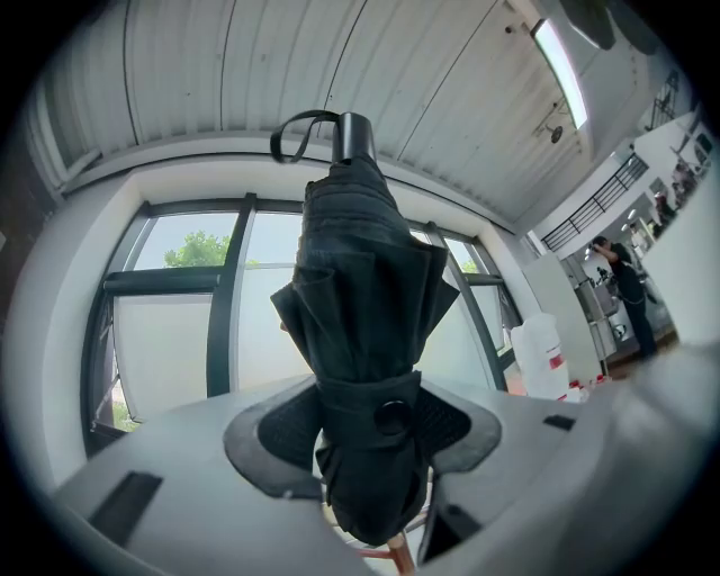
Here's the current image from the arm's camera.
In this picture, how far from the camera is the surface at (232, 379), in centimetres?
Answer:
54.9cm.
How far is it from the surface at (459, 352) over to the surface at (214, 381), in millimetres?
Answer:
About 1444mm, straight-line.
